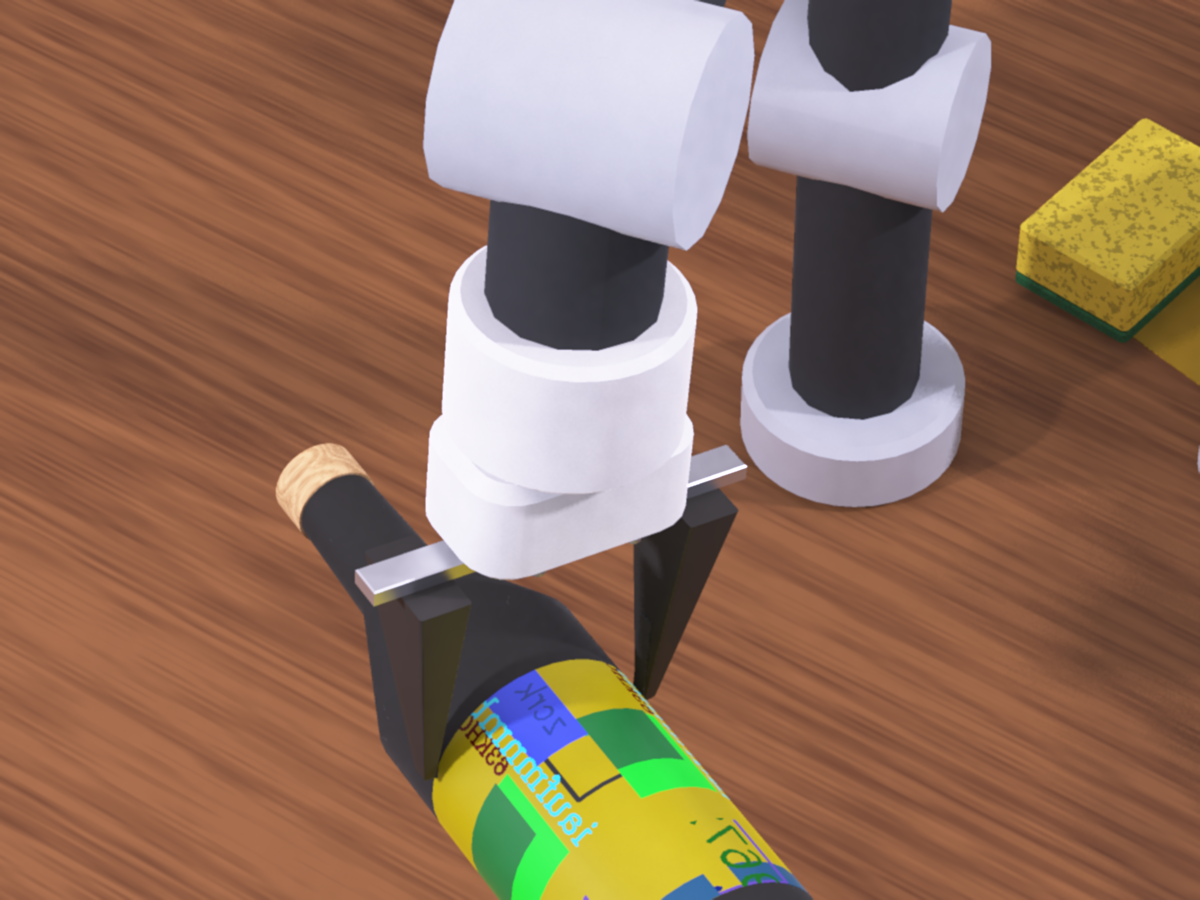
1. What's the length of the vector from the bottle at pixel (540, 736) to the spot at (796, 355)?
40 cm
2. the bottle at pixel (540, 736) vs the sponge at pixel (1119, 233), which is further away
the sponge
3. Measured from the camera, is the spot at (665, 188) farther than the spot at (295, 851)? (Y/N)
N
4. What depth does the camera see the spot at (337, 766) at?
161 cm
5. Find out if the spot at (208, 179) is farther than 70 cm from the camera
(Y/N)
Y
